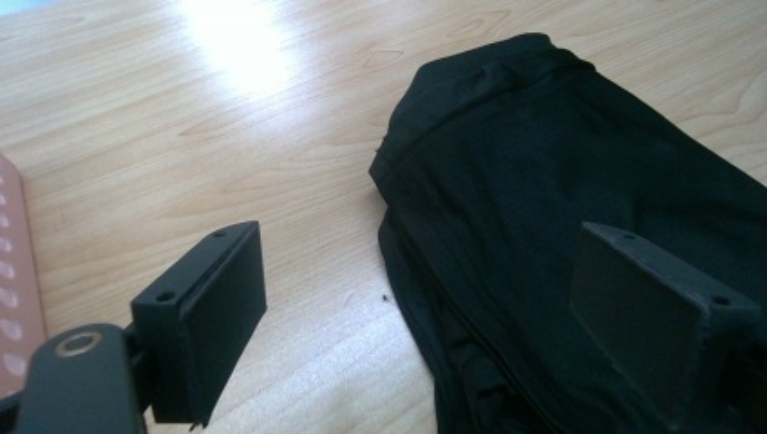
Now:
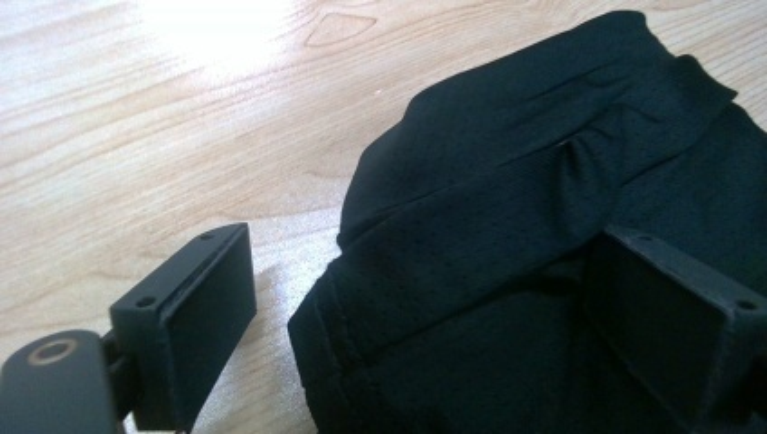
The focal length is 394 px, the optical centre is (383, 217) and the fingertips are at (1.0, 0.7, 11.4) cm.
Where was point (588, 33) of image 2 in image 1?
[511, 42]
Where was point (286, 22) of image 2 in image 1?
[351, 57]
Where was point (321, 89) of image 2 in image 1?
[374, 87]
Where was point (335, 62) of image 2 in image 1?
[380, 74]
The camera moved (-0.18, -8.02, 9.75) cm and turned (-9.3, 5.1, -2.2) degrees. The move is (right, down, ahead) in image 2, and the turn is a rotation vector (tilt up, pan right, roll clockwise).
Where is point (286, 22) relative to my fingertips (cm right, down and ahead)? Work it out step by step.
Same point in image 1: (351, 57)
Lens distortion: small
Without the rotation = (351, 57) rotated by (9.3, -5.1, 2.2) degrees = (319, -28)
Parallax in y = -28 − 22 = -50 px
Pixels from centre = -28 − 217 = -245 px
Depth = (focal length × move down − pixels from centre × move ahead) ÷ parallax = (394 × (-8.02) − (-245) × 9.75) ÷ (-50) = (-3159.88 − (-2388.75)) ÷ (-50) = -771.13 ÷ (-50) = 15.4 cm
Right of the camera = (x − centre x) × depth ÷ focal length = (286 − 383) × 15.4 ÷ 394 = -3.8 cm
Down from the camera = (y − centre y) × depth ÷ focal length = (22 − 217) × 15.4 ÷ 394 = -7.6 cm
From the fingertips = (right, down, depth) − fingertips = (-3.8, -7.6, 15.4) − (1.0, 0.7, 11.4) = (-4.8, -8.3, 4.0) cm
Between the fingers? no
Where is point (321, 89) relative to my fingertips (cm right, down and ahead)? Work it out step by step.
Same point in image 1: (374, 87)
Lens distortion: small
Without the rotation = (374, 87) rotated by (9.3, -5.1, 2.2) degrees = (343, 9)
Parallax in y = 9 − 89 = -80 px
Pixels from centre = 9 − 217 = -208 px
Depth = (focal length × move down − pixels from centre × move ahead) ÷ parallax = (394 × (-8.02) − (-208) × 9.75) ÷ (-80) = (-3159.88 − (-2028)) ÷ (-80) = -1131.88 ÷ (-80) = 14.1 cm
Right of the camera = (x − centre x) × depth ÷ focal length = (321 − 383) × 14.1 ÷ 394 = -2.2 cm
Down from the camera = (y − centre y) × depth ÷ focal length = (89 − 217) × 14.1 ÷ 394 = -4.6 cm
From the fingertips = (right, down, depth) − fingertips = (-2.2, -4.6, 14.1) − (1.0, 0.7, 11.4) = (-3.2, -5.3, 2.7) cm
Between the fingers? no
